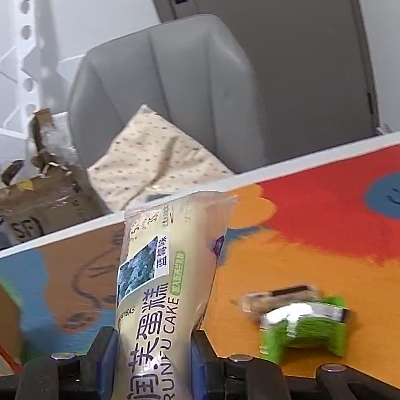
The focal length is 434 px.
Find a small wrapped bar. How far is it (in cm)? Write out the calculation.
Location: (277, 298)
Endpoints: (243, 310), (313, 287)
Size in the image = √((313 − 243)² + (310 − 287)²) = 74 px
Real size ≈ 5.5 cm
Depth = focal length × real size / size in the image = 434 × 5.5 / 74 = 32.3 cm
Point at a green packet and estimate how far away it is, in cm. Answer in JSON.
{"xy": [306, 327], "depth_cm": 26.9}
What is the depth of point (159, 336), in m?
0.128
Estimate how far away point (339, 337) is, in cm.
26.5
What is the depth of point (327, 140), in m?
1.954
